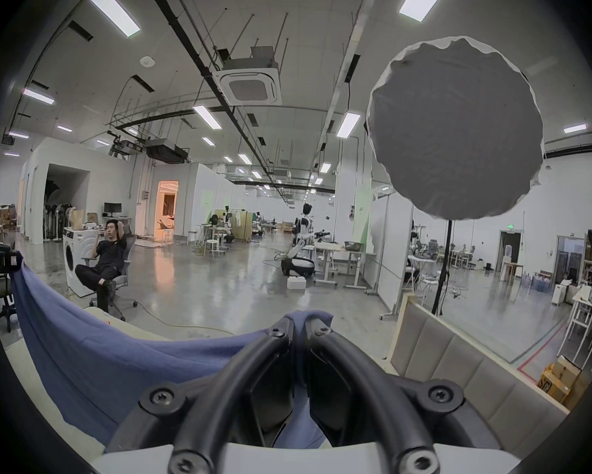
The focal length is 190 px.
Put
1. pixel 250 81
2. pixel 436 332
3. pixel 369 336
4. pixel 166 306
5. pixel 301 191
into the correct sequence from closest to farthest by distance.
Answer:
pixel 436 332
pixel 369 336
pixel 166 306
pixel 250 81
pixel 301 191

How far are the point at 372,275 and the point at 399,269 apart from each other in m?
1.21

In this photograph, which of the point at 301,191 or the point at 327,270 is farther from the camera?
the point at 301,191

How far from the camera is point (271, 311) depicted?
7.703 ft

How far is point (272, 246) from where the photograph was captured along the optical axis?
668.8cm

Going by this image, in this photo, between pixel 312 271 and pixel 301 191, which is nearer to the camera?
pixel 312 271

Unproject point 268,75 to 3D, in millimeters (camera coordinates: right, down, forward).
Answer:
(-436, -2356, 2118)

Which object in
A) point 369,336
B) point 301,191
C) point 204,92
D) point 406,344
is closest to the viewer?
point 406,344

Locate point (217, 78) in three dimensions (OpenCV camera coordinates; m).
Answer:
(-1.237, -2.427, 2.116)

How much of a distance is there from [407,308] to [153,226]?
7.71 metres

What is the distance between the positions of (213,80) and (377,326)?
15.715 ft

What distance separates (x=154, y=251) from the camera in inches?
179.13

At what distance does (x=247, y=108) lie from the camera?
17.205 ft

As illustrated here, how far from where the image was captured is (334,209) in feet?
18.49

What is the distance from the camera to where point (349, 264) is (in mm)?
4511

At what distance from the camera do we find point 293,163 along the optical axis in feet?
23.41

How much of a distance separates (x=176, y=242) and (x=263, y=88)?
5.74m

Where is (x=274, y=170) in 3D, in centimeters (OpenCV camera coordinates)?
(-85.0, -259.0, 712.0)

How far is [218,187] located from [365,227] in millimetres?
5584

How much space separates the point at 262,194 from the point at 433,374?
7.35m

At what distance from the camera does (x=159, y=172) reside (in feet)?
19.07

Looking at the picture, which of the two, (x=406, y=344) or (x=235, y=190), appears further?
(x=235, y=190)

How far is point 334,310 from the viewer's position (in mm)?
2520
